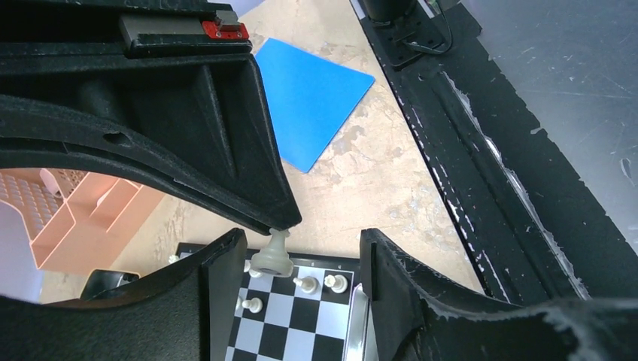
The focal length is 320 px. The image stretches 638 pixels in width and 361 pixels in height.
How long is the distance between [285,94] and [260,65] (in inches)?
3.44

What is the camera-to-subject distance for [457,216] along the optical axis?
0.32 m

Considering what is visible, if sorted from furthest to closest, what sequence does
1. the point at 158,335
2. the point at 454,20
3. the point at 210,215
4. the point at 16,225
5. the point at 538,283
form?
1. the point at 16,225
2. the point at 210,215
3. the point at 454,20
4. the point at 538,283
5. the point at 158,335

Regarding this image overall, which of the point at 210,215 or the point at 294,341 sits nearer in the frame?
the point at 294,341

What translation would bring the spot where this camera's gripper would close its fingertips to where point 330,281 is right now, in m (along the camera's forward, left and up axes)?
(0.162, -0.014, -0.069)

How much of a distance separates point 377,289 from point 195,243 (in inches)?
15.03

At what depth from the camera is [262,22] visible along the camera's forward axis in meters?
0.61

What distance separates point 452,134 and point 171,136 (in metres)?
0.31

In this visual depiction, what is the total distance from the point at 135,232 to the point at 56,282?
19.9 centimetres

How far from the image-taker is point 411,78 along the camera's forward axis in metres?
0.41

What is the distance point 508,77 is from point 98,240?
1.965 ft

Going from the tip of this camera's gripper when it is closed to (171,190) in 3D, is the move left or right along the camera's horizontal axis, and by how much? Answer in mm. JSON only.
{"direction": "left", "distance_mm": 59}

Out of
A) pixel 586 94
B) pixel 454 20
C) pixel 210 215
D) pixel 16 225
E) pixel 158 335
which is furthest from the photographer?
pixel 16 225

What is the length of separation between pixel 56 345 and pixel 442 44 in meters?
0.45

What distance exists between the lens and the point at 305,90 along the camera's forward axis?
18.90 inches

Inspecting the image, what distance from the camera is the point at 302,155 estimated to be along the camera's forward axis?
43.7 centimetres

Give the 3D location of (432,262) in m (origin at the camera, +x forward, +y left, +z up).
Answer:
(0.316, -0.106, -0.077)

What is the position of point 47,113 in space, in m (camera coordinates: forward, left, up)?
(0.094, 0.081, 0.021)

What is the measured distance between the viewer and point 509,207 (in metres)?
0.30

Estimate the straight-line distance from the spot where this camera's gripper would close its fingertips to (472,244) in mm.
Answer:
218

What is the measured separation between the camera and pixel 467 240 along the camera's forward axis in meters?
0.31

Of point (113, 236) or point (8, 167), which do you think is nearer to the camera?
point (8, 167)

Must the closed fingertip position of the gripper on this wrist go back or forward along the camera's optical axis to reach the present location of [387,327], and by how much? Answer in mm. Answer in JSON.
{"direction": "back", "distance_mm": 50}

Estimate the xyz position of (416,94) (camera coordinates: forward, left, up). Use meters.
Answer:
(0.396, -0.114, 0.110)

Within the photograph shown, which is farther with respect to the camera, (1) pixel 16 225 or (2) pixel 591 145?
(1) pixel 16 225

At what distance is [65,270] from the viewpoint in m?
0.48

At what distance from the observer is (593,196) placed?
10.75 inches
